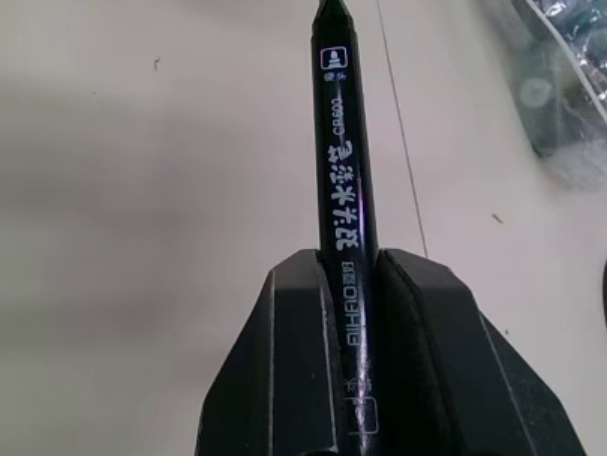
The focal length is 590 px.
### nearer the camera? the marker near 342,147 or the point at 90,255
the marker near 342,147

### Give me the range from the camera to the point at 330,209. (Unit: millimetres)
96 mm

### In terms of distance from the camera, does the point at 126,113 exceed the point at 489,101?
no

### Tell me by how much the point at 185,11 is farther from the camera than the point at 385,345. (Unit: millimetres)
150 mm

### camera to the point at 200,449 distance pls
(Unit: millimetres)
61 mm

